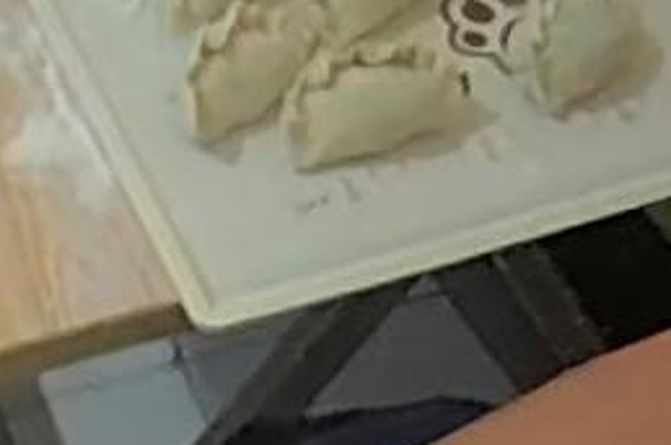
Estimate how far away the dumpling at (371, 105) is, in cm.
47.0
